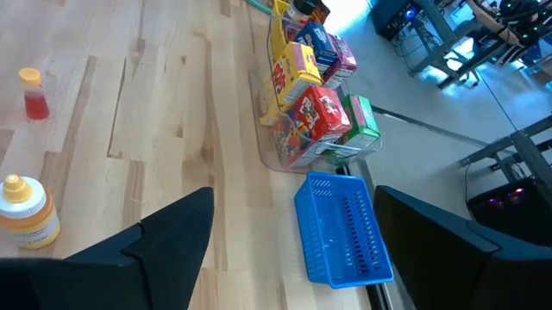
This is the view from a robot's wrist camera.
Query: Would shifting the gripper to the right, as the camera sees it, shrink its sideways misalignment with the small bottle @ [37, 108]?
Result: no
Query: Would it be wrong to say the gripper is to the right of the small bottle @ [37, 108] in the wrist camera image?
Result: no
